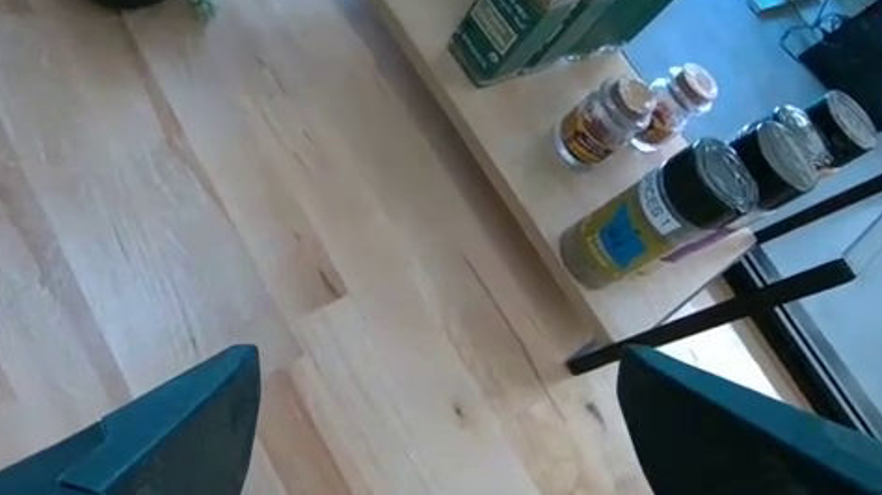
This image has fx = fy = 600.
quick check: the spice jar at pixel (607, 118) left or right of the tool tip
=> From what I can see, right.
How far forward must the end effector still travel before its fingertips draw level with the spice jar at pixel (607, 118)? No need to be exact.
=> 12 in.
